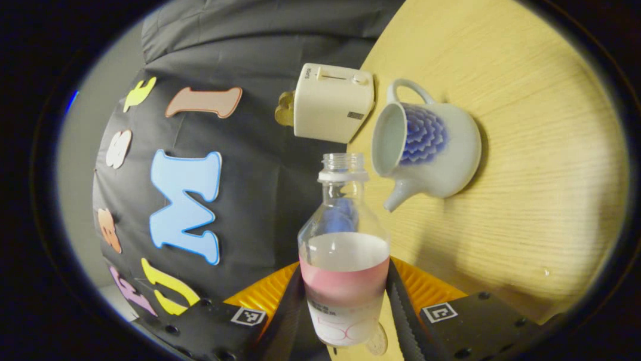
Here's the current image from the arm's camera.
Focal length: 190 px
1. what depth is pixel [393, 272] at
Roughly 10.9 centimeters.
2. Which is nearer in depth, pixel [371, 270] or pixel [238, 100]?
Going with pixel [371, 270].
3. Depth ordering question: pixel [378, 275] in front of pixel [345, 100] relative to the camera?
yes
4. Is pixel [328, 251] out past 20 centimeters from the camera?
no
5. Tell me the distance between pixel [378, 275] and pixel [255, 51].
About 92.1 centimeters.
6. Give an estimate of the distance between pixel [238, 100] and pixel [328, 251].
Somewhere around 66.9 centimeters.
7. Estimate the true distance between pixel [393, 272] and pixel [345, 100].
Somewhere around 33.1 centimeters.
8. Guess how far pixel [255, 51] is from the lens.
Maybe 60.7 centimeters.
